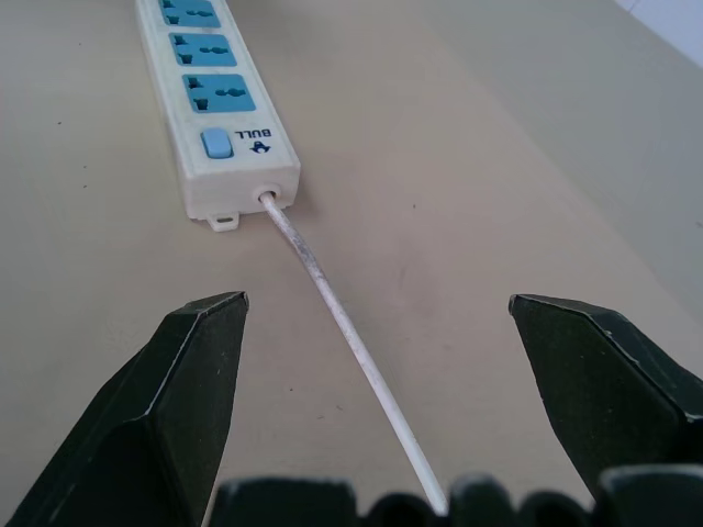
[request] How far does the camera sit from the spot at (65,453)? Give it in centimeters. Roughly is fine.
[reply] I'd say 6 centimeters.
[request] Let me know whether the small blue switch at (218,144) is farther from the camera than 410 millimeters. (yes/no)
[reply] No
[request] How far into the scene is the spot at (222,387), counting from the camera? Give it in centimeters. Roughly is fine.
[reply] Maybe 9 centimeters.
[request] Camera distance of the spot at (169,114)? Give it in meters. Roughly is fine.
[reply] It's about 0.22 meters away.
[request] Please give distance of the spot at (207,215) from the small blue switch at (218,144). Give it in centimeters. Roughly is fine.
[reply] Roughly 4 centimeters.
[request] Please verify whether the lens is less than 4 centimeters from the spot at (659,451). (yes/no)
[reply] No
